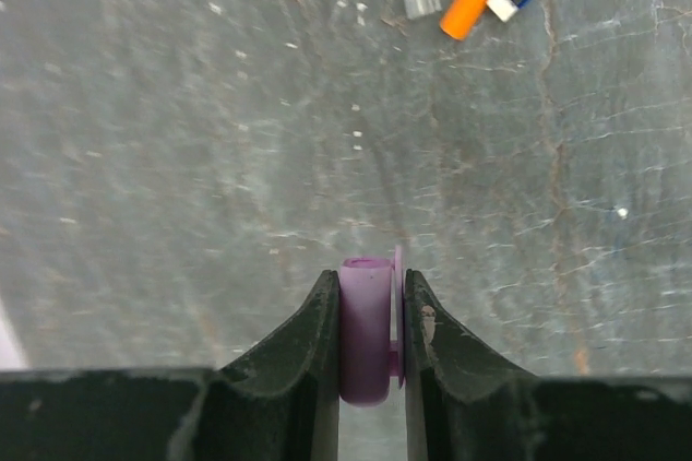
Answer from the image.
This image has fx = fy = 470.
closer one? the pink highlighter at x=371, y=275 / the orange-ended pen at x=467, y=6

The pink highlighter

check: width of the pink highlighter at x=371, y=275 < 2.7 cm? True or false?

True

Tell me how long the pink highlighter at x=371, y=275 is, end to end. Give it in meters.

0.037 m

